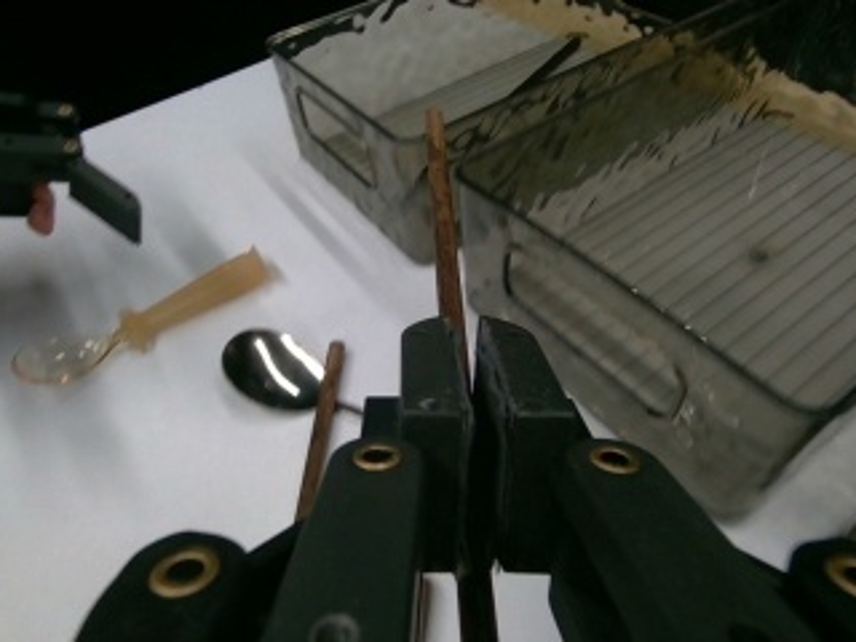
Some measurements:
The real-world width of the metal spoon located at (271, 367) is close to 1.7 in.
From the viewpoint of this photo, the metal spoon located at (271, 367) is 10.2 in away.
